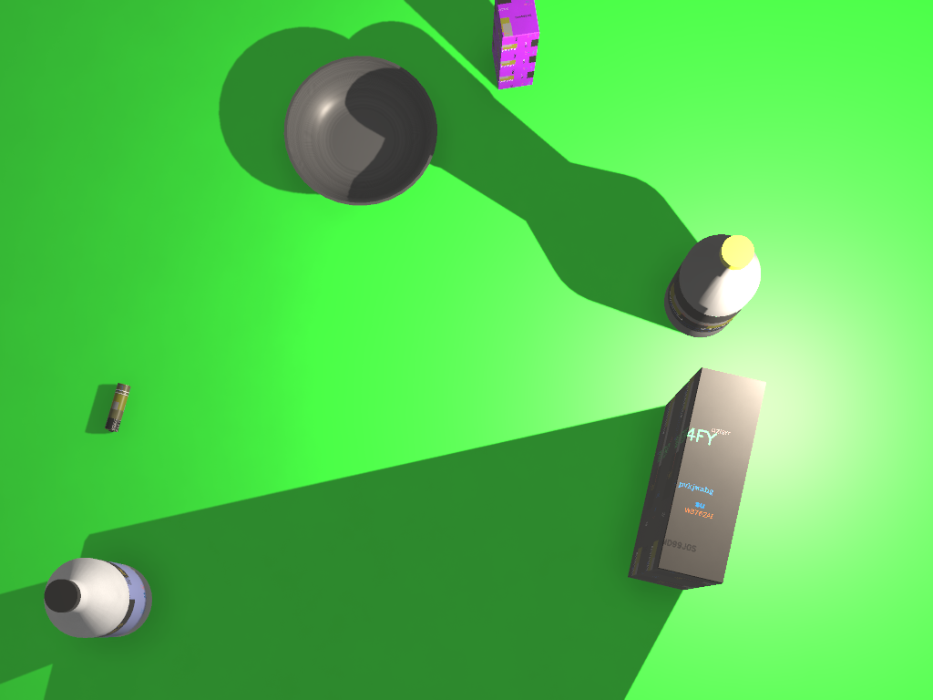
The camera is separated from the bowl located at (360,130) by 2.22 m.
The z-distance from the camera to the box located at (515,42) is 2.05 m.
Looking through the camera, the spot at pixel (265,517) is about 2.16 m away.
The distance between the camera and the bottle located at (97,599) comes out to 1.93 m.
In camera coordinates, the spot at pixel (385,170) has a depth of 2.21 m.
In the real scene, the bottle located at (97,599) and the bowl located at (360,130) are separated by 0.60 m, point to point.
